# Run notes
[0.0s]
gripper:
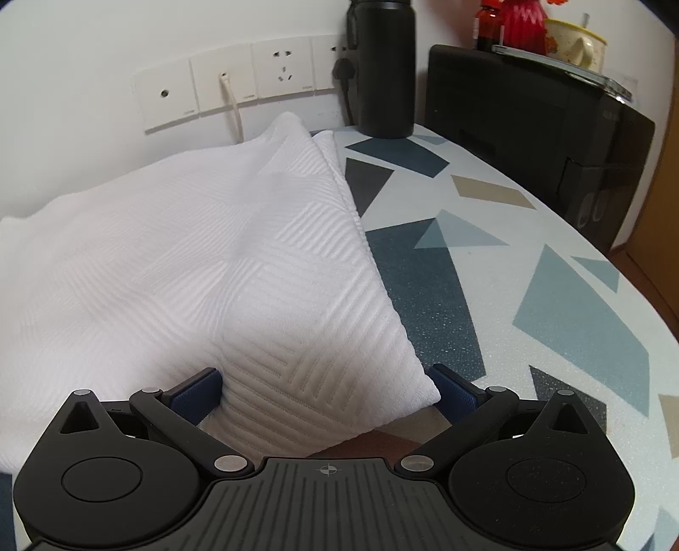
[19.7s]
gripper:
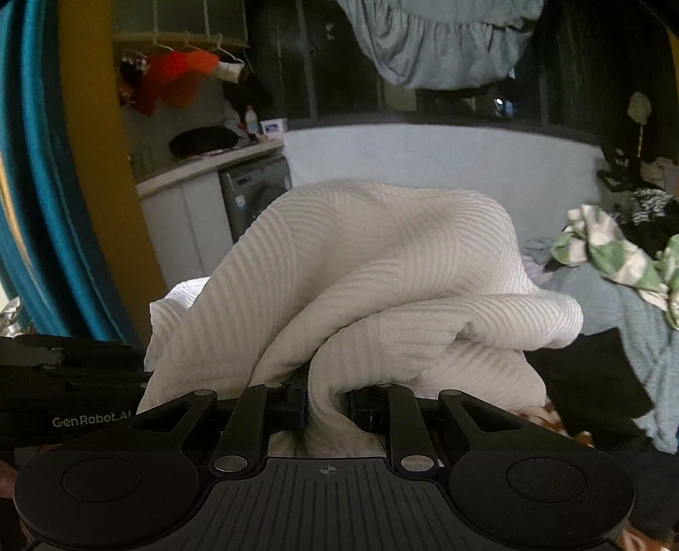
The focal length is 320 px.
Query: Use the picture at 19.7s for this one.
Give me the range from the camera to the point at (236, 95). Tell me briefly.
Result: About 168.7 centimetres.
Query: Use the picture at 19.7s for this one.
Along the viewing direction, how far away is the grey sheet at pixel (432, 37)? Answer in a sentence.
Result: It's 94.2 centimetres away.
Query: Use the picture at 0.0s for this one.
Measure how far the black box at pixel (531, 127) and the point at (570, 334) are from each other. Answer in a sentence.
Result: They're about 26.1 centimetres apart.
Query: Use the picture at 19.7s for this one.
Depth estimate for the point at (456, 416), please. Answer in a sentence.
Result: It's roughly 7.2 centimetres from the lens.
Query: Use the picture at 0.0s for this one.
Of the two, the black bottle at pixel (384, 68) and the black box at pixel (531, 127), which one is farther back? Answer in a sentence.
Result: The black bottle is deeper.
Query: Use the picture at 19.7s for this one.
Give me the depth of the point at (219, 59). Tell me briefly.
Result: 139.7 centimetres or so.
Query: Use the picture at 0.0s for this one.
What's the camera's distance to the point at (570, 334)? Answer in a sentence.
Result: It's roughly 16.4 centimetres from the lens.
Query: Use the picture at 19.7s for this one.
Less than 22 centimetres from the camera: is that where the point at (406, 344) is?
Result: Yes
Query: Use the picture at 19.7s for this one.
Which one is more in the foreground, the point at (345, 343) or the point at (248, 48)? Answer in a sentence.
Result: The point at (345, 343) is closer to the camera.
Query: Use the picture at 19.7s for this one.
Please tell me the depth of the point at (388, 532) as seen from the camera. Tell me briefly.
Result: Depth: 4.0 centimetres.
